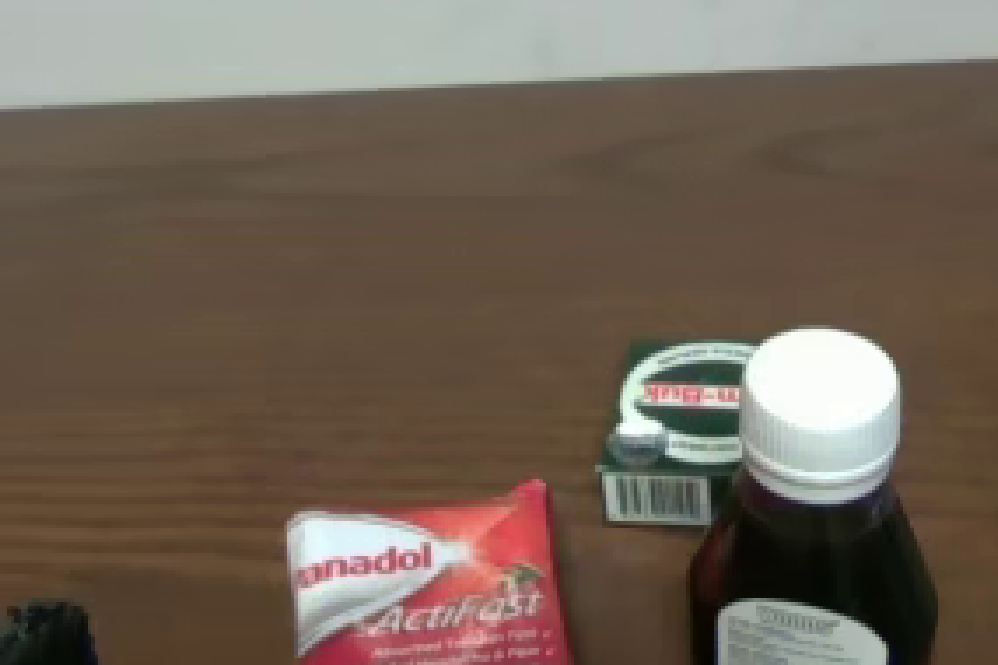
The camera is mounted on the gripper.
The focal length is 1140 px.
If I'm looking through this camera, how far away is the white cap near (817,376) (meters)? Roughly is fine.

0.21 m

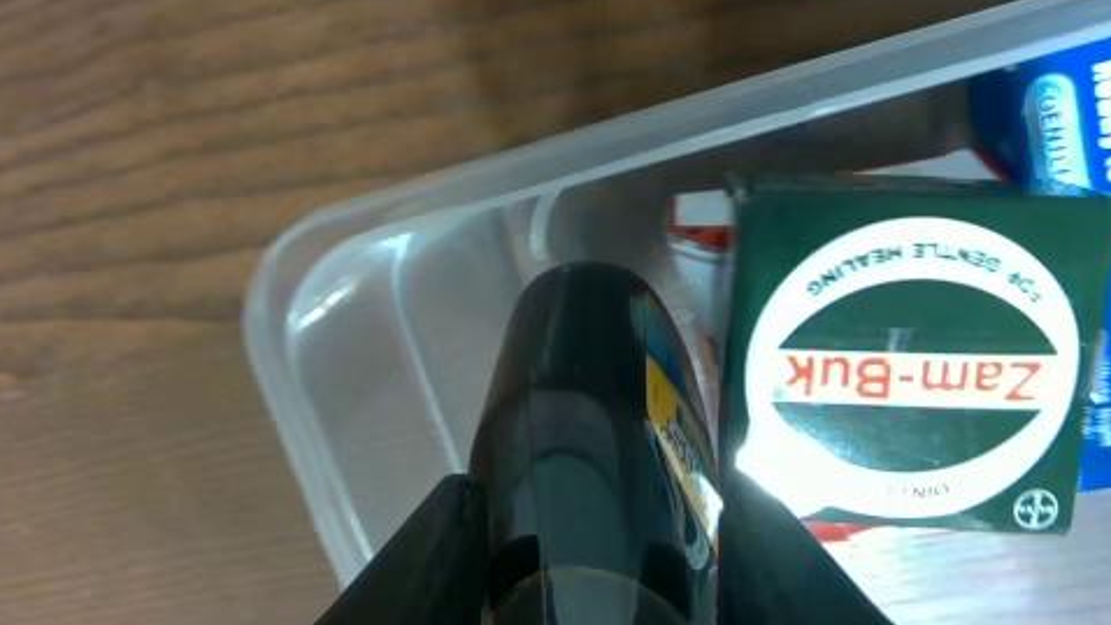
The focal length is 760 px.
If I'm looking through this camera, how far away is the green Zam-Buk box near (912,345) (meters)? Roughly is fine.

0.13 m

